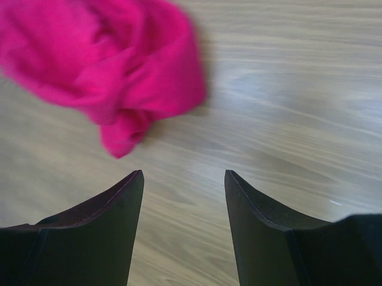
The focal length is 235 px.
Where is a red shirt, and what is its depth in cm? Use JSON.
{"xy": [113, 60], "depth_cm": 21.0}
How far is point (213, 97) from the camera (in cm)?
25.8
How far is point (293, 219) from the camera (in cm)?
7.0
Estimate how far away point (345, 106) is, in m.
0.205
